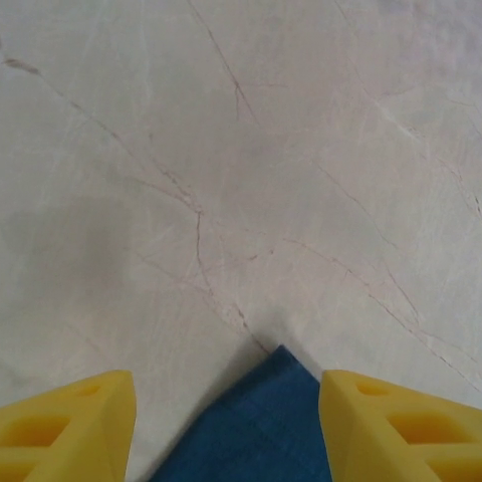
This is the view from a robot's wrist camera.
* **gripper lateral delta to the cloth at [260, 432] (centimeters; positive means left):** -1.1
* **gripper approach offset of the cloth at [260, 432] (centimeters):** 2.0
